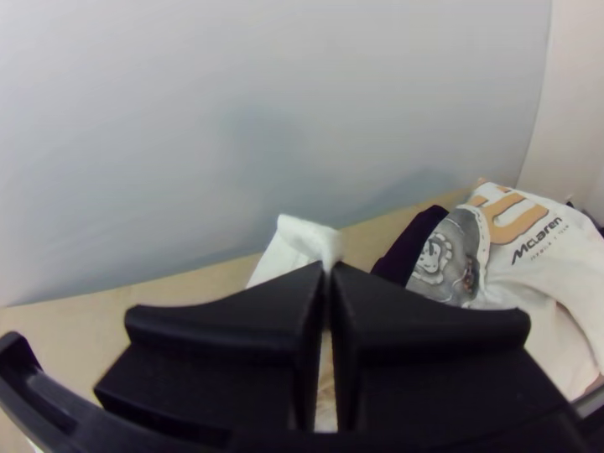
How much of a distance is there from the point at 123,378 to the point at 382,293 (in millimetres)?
57

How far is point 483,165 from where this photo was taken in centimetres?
51.5

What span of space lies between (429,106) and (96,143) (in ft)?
1.588

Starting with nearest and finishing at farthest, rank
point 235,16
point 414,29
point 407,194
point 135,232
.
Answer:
1. point 235,16
2. point 414,29
3. point 135,232
4. point 407,194

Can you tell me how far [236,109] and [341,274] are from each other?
0.982 ft

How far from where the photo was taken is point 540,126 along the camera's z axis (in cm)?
48.1

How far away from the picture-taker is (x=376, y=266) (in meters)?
0.322

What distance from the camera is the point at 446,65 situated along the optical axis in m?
0.338

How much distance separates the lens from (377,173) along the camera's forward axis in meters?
0.453

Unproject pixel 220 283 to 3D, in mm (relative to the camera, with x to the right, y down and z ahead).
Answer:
(-119, 85, 401)

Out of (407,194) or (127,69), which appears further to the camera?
(407,194)

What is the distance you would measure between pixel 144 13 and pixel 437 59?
39.0 cm

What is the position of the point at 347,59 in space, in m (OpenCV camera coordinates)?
(0.054, -0.204, 0.310)

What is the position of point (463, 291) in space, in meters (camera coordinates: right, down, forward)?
(0.135, 0.059, 0.214)

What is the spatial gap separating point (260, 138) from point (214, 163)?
70mm

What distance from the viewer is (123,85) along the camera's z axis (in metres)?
0.261

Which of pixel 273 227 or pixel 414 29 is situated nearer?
pixel 414 29

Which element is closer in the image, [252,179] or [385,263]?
[385,263]

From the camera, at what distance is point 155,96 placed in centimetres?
28.3

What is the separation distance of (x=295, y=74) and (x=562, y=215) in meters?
0.348

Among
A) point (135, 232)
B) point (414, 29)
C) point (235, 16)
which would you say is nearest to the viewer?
point (235, 16)

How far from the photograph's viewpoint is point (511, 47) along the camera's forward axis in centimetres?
32.6

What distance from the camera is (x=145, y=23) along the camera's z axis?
0.719ft
